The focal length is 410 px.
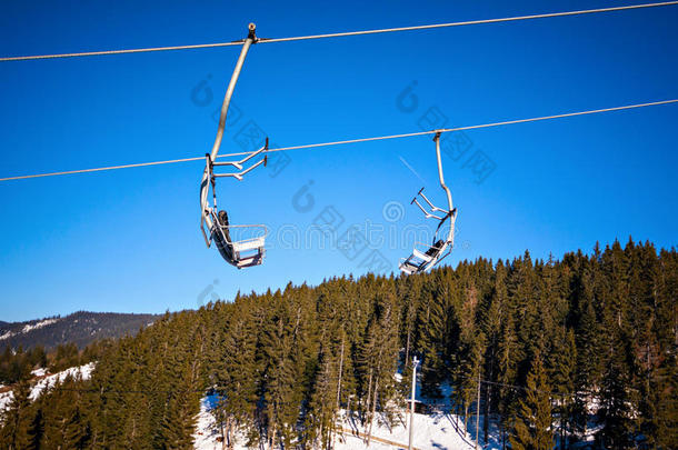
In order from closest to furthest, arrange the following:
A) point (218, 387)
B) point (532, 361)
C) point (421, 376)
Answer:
1. point (532, 361)
2. point (218, 387)
3. point (421, 376)

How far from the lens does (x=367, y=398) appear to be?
54531 millimetres

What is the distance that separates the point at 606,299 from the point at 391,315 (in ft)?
103

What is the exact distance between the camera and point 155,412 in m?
47.8

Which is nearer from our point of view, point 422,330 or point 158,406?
point 158,406

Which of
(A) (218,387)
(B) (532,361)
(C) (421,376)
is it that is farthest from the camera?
(C) (421,376)

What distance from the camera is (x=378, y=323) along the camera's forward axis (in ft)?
199

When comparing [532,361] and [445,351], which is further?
[445,351]

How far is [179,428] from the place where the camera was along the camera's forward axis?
1543 inches

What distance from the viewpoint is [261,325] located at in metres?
59.1

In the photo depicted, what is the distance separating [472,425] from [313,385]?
21.6 m

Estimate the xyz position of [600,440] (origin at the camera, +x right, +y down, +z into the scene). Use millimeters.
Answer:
(24022, 19789, 37281)

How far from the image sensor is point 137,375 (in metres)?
55.8

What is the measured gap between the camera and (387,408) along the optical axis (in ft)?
172

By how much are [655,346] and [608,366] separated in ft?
20.7

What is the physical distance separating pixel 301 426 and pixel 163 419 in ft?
60.9

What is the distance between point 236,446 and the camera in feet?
161

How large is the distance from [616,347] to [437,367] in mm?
24464

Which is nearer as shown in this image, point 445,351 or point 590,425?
point 590,425

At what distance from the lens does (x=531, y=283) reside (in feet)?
244

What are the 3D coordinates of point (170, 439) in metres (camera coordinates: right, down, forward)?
(-16.22, 20.66, 39.12)

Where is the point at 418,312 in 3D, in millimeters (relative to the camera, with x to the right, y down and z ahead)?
(14746, 16292, 75375)

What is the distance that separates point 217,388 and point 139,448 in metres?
10.2
